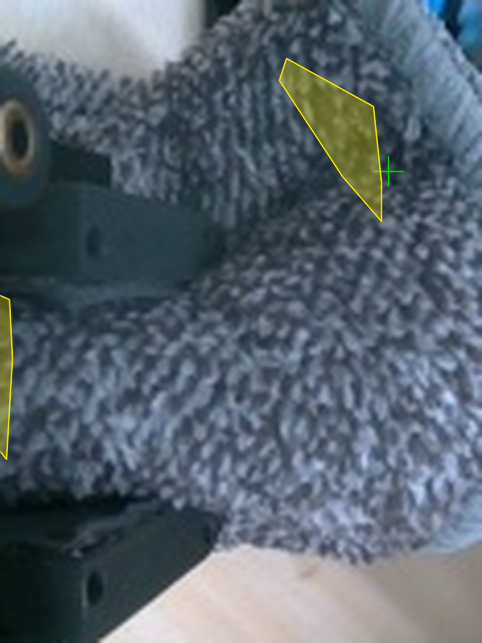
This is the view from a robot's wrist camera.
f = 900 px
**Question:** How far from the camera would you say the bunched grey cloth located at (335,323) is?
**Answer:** The distance between the lens and the bunched grey cloth located at (335,323) is 8 centimeters.

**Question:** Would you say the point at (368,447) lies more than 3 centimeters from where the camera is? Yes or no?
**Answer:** yes

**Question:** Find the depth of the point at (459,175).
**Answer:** The z-distance from the camera to the point at (459,175) is 8 centimeters.

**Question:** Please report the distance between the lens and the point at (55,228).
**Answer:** The photo places the point at (55,228) at a depth of 7 centimeters.

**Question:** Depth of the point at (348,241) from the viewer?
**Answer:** The camera is separated from the point at (348,241) by 9 centimeters.

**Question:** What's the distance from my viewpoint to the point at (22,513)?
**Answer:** By my estimate, the point at (22,513) is 8 centimeters from the camera.

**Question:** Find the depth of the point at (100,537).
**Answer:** Along the camera's viewing axis, the point at (100,537) is 7 centimeters out.

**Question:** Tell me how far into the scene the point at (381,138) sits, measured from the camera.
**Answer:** The point at (381,138) is at a depth of 9 centimeters.

